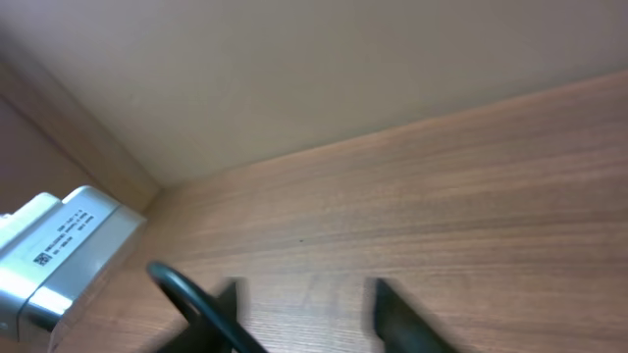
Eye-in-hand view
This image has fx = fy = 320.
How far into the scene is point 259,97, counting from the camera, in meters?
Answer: Somewhere near 0.597 meters.
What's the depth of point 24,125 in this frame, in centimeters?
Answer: About 67.3 centimeters from the camera.
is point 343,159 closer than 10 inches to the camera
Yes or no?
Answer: No.
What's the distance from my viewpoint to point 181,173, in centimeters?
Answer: Point 181,173 sits about 82.5 centimeters away.
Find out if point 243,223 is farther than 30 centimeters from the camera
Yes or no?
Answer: Yes.
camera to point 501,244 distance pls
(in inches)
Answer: 11.6 inches, roughly.
